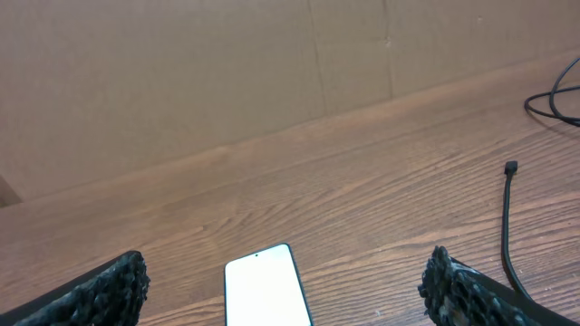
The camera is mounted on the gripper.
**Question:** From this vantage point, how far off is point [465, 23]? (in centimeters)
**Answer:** About 59.2 cm.

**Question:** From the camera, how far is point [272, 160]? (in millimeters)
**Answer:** About 519 mm.

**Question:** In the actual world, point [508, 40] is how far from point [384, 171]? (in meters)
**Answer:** About 0.478 m.

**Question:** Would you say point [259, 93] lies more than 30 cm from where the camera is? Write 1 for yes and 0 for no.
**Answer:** 1

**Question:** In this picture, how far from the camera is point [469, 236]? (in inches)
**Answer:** About 11.4 in.

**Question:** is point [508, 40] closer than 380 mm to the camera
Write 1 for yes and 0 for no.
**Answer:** 0

